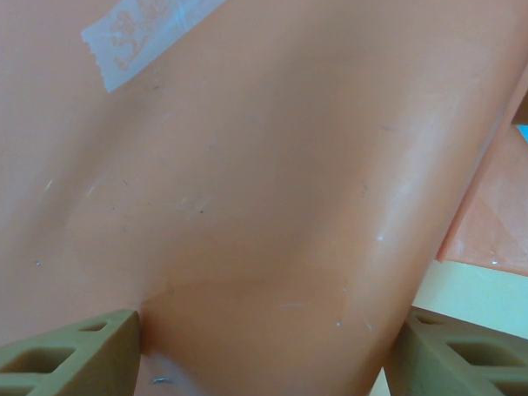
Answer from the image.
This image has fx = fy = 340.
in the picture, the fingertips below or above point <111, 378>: Above
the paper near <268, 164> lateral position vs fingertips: Right 2 millimeters
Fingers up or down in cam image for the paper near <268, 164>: Up
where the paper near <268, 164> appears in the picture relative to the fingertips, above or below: Above
